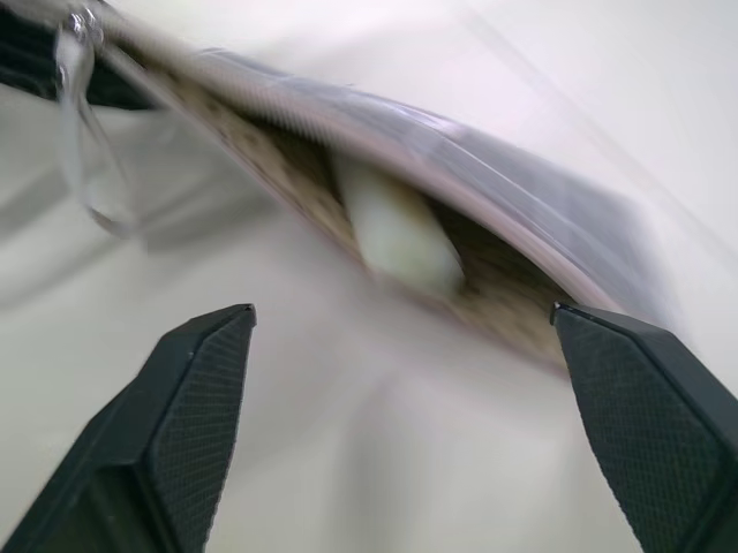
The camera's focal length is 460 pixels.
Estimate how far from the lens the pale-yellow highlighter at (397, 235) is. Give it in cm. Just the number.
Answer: 14.3
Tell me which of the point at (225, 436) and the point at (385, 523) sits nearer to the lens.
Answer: point at (225, 436)
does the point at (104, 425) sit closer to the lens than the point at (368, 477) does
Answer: yes
